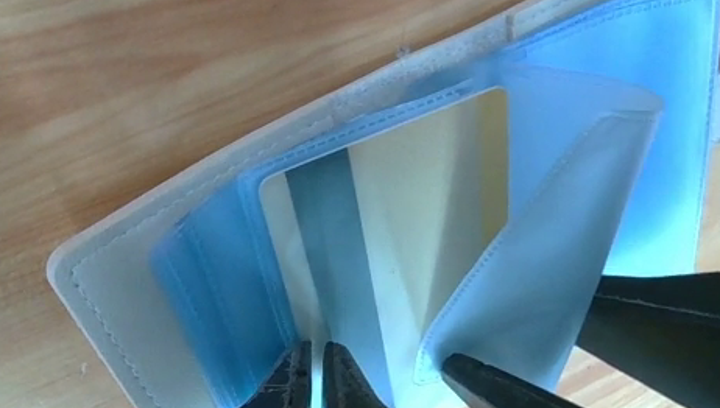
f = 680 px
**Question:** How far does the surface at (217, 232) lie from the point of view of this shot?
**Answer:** 12.4 centimetres

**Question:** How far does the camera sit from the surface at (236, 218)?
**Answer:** 12.5 centimetres

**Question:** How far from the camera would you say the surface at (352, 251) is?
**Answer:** 13.8 centimetres

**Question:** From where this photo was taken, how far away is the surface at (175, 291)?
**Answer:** 12.5 centimetres

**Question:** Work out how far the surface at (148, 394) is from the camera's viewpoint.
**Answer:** 13.0 centimetres

